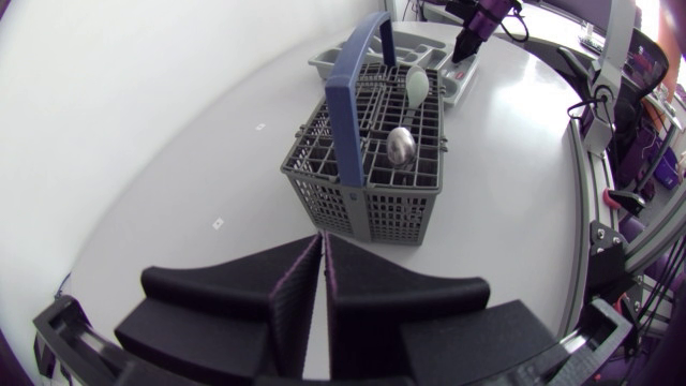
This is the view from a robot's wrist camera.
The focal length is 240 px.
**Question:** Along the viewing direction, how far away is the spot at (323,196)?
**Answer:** It's 9.5 inches away.

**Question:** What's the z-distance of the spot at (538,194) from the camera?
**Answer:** The spot at (538,194) sits about 10.6 inches away.

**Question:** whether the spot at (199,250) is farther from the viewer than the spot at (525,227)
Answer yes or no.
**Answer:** yes

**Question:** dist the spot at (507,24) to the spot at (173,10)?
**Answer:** I get 53.3 inches.

